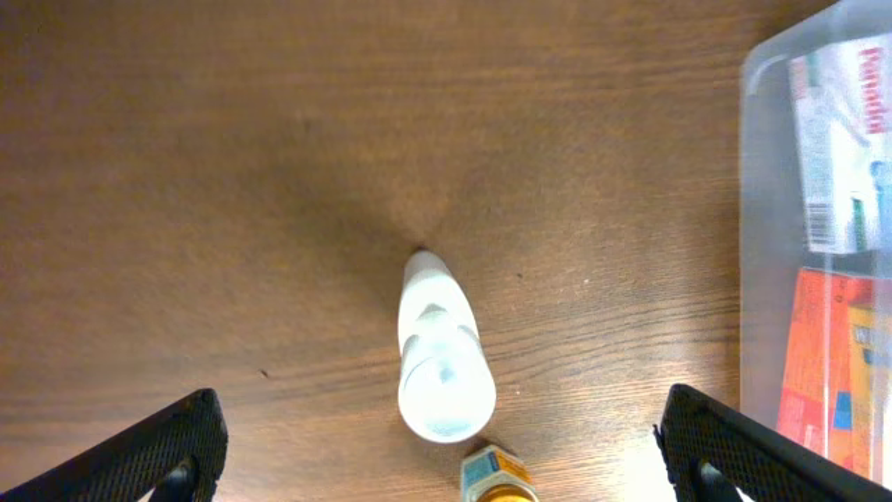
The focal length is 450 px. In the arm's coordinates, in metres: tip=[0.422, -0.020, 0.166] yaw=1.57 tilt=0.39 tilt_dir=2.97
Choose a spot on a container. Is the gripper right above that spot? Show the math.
Container: at (816, 292)
Spot straight below the gripper: (432, 344)
Gap right in the image ≈ 0.243 m
Gap up in the image ≈ -0.001 m
Image right, in the arm's axes = (cos(yaw), sin(yaw)) = (cos(1.57), sin(1.57)) = (0.001, 1.000)
Image up, in the arm's axes = (-sin(yaw), cos(yaw)) = (-1.000, 0.001)
Move = gap right * image right + gap up * image up = 0.243 * (0.001, 1.000) + (-0.001) * (-1.000, 0.001) = (0.001, 0.243) m
Goal = tip + move = (0.422, -0.020) + (0.001, 0.243) = (0.423, 0.223) m
Distance to move = sqrt(0.001^2 + 0.243^2) = 0.243 m
Lined up (within 0.02 m)? 0.243 >= 0.02, so no
